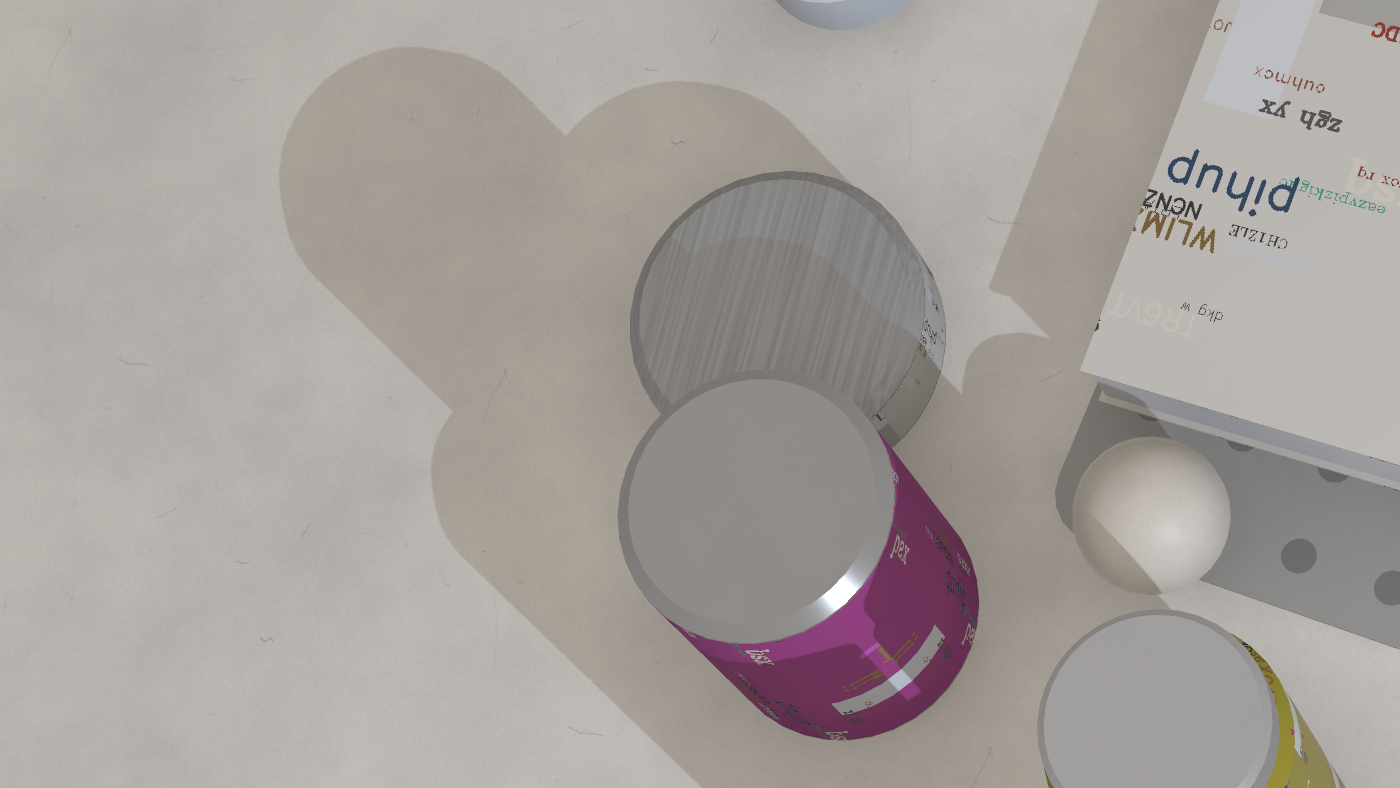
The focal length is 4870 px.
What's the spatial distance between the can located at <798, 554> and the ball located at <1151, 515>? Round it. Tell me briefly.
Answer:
About 11 cm, straight-line.
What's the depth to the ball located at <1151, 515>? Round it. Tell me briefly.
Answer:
Its depth is about 130 cm.
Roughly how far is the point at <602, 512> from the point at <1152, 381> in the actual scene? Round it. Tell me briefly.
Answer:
Around 17 cm, point to point.
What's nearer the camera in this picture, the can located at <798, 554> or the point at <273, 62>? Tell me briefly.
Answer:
It's the can located at <798, 554>.
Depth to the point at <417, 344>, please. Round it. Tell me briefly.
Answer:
The point at <417, 344> sits about 142 cm away.
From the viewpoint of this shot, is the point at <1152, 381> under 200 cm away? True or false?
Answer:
True.
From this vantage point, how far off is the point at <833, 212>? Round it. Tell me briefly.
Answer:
That's 136 cm.
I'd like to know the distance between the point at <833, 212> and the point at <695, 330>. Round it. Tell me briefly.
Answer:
Straight line: 5 cm.
